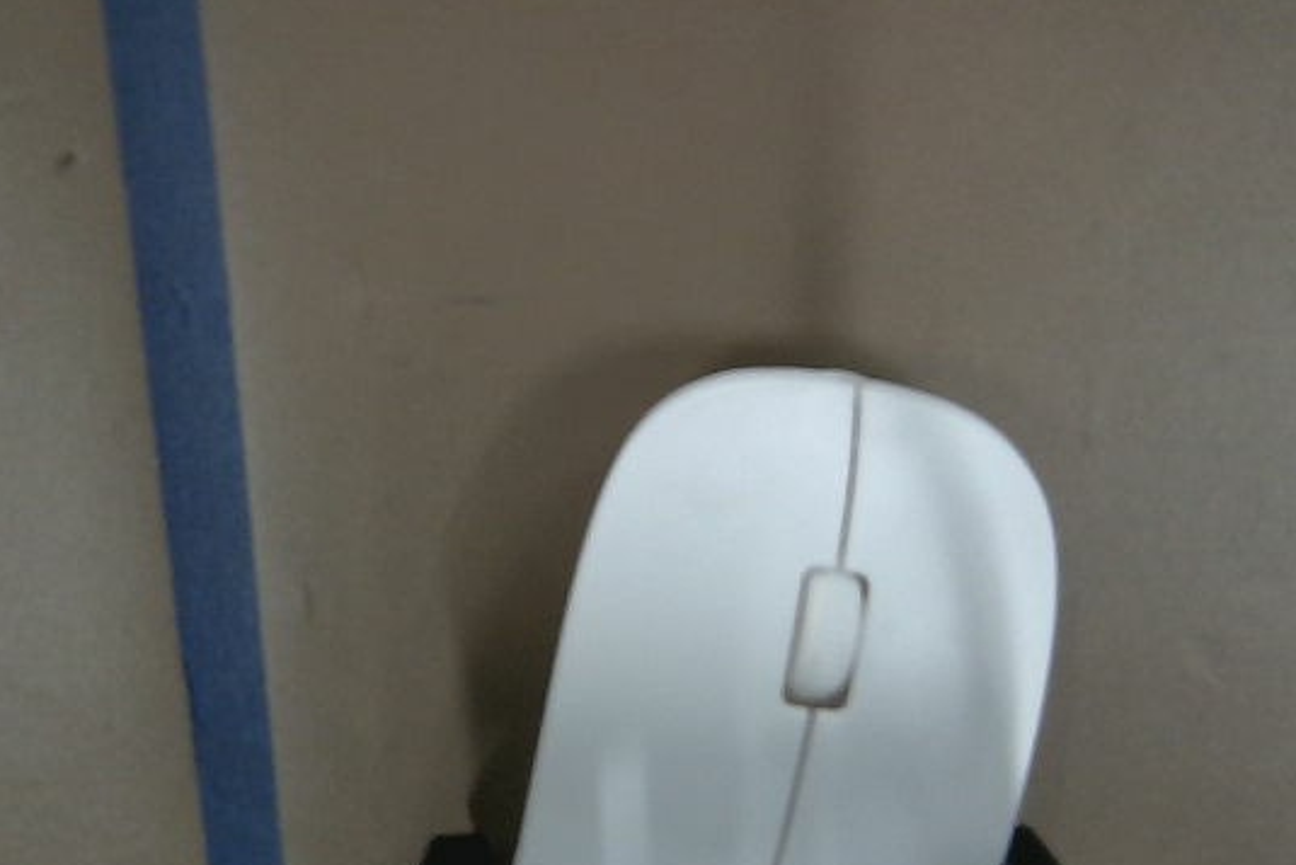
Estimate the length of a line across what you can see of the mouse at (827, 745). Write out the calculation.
Real size: about 5.6 cm
Opposite edges: (551, 689), (1023, 785)
Apparent size = sqrt((1023 - 551)^2 + (785 - 689)^2) = 482 px
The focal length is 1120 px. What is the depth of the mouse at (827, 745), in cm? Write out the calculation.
Distance from the camera = focal length * real size / apparent size = 1120 * 5.6 / 482 = 13.0 cm
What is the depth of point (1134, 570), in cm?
14.7
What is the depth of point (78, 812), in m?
0.148
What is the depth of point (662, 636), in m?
0.124
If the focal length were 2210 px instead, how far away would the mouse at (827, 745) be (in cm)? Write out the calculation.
Distance from the camera = focal length * real size / apparent size = 2210 * 5.6 / 482 = 25.7 cm
